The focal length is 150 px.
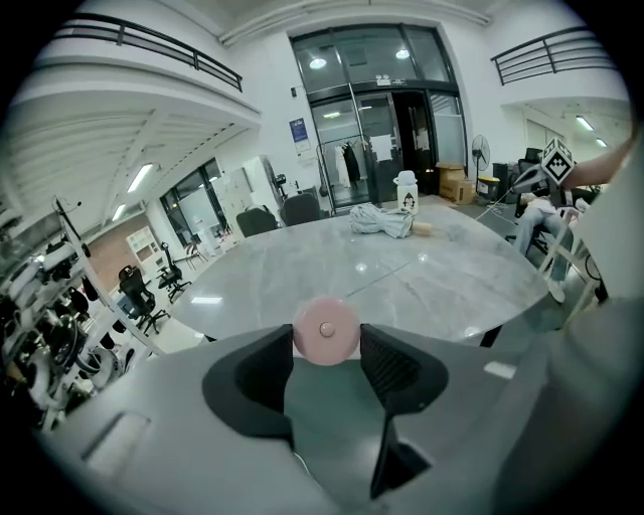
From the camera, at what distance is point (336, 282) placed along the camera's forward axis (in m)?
0.358

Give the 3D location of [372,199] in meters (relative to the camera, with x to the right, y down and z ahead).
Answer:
(1.118, -1.233, 3.290)

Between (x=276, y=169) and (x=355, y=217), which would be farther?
(x=276, y=169)

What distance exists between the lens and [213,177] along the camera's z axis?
10.754 ft

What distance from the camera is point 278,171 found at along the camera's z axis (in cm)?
289.4

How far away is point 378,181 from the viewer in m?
3.103

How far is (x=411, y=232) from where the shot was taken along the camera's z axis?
458 mm

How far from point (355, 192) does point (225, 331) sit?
11.558 feet

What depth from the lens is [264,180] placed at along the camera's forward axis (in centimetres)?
272.1

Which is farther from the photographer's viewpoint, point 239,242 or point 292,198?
point 292,198

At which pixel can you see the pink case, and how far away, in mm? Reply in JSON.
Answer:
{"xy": [327, 329], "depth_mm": 95}

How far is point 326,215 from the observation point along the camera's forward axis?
10.585 feet

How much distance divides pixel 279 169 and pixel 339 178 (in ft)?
4.199

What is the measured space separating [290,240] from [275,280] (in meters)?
0.273

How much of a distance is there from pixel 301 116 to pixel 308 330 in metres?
3.528

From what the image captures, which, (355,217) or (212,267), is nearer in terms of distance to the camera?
(355,217)

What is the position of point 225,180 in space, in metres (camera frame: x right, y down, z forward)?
(-2.051, -1.518, 2.658)

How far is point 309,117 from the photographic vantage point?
7.630 feet
